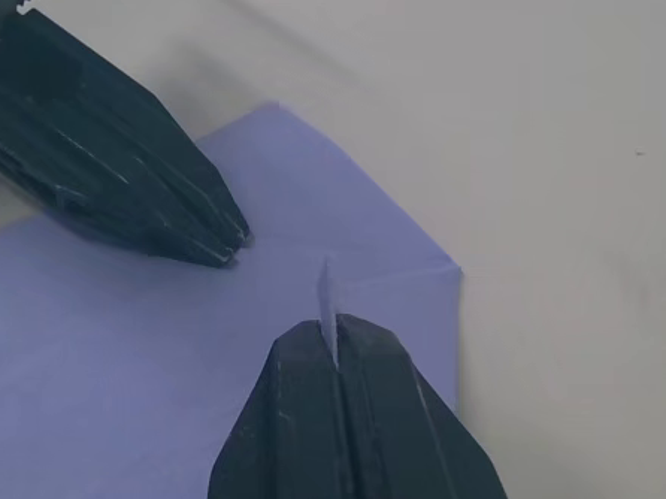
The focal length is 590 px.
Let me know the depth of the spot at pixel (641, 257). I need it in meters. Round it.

0.14 meters

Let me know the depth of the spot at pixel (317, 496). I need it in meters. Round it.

0.06 meters

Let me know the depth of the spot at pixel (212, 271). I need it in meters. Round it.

0.13 meters

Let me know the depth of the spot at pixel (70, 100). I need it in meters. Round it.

0.12 meters

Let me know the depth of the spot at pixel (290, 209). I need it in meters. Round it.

0.14 meters

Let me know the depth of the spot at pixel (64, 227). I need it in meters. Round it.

0.14 meters

